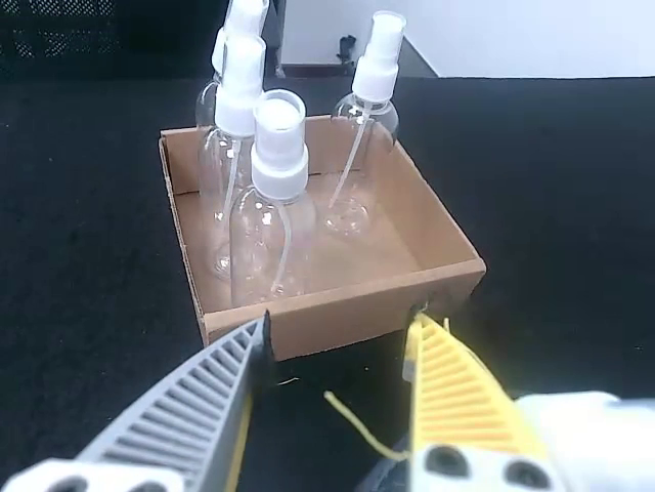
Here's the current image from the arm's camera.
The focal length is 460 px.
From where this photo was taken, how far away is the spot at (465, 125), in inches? 18.0 inches
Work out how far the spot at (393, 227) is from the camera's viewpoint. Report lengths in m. 0.336 meters
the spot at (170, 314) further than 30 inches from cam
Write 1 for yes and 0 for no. 0
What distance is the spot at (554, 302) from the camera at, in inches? 12.5 inches
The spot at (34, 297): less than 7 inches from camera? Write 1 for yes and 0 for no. 0
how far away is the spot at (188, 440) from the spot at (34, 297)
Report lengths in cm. 22.9 centimeters
